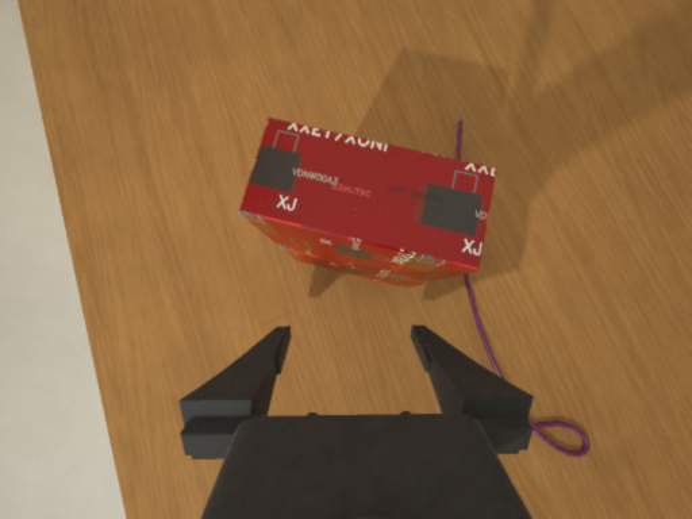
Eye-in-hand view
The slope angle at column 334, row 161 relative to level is 0°.
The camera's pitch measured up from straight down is 9°.
